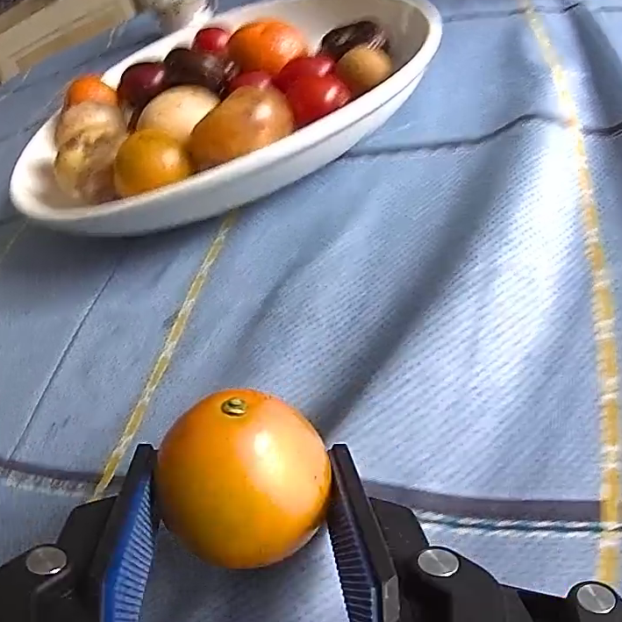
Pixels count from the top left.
The width of the orange tomato at <242, 478> is 3.6 centimetres.
